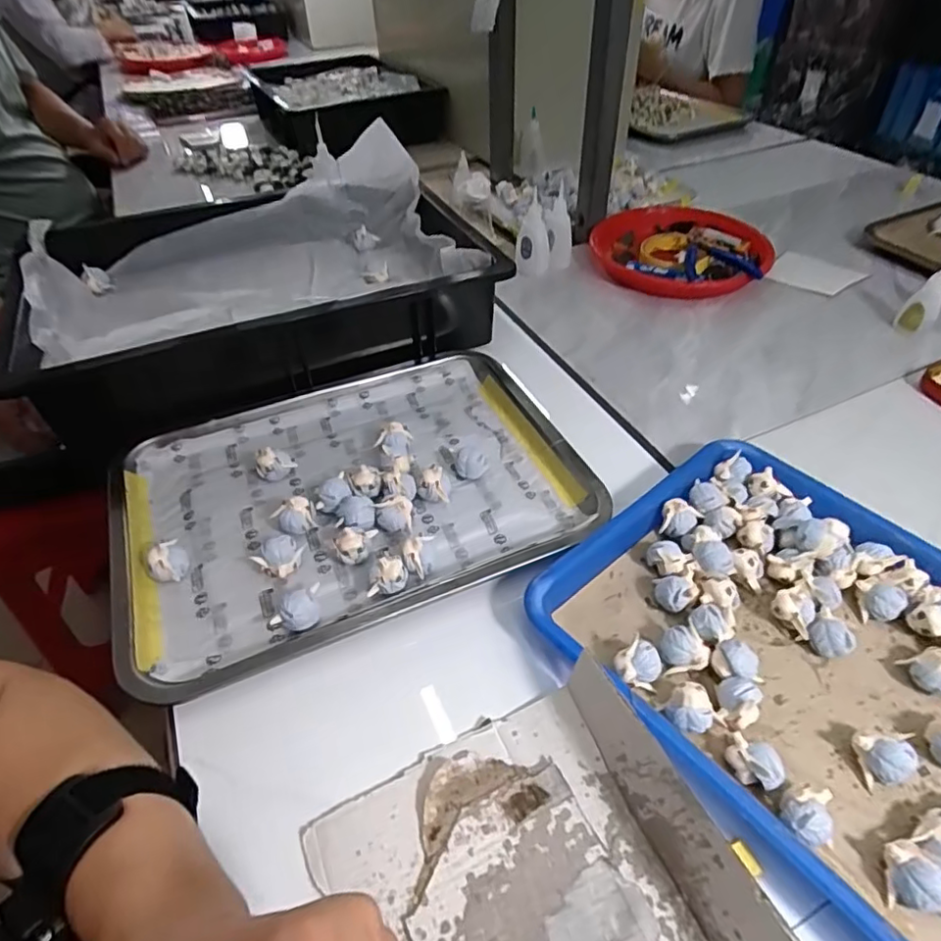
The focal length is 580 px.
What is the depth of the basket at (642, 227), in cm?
73.7
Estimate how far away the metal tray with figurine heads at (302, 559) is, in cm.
47.3
